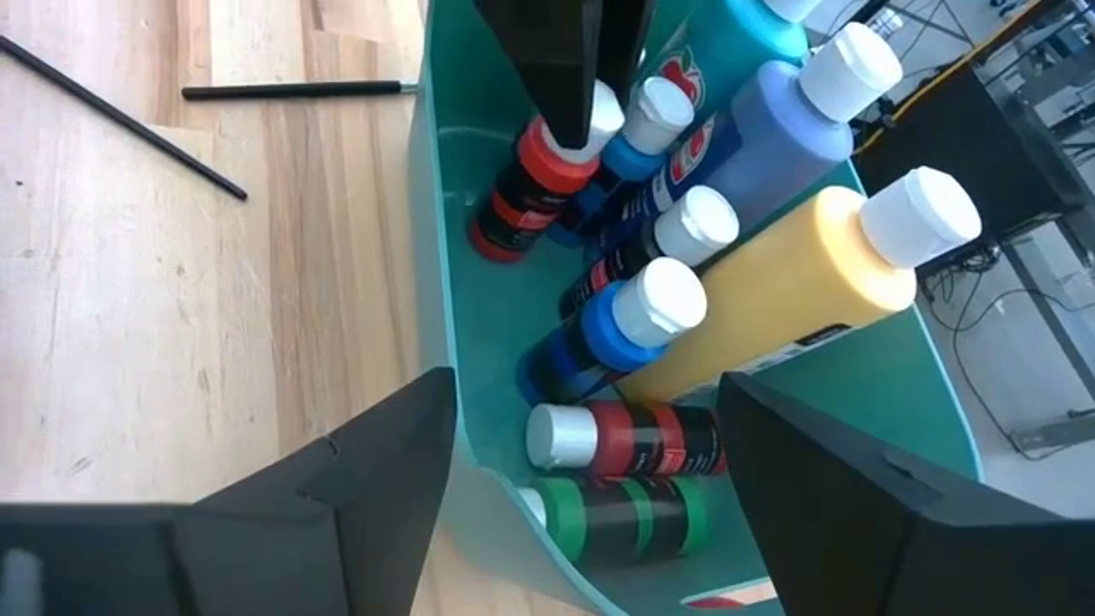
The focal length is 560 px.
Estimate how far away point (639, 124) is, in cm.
24.0
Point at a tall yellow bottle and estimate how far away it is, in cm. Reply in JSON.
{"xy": [818, 279], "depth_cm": 18.6}
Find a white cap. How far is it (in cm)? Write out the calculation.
Position in the image: (917, 219)
Edges: (900, 181), (937, 254)
Apparent span = sqrt((937 - 900)^2 + (254 - 181)^2) = 82 px
True span: about 2.6 cm
Depth = focal length * true span / apparent span = 560 * 2.6 / 82 = 17.8 cm
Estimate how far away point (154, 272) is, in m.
0.213
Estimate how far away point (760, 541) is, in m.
0.091
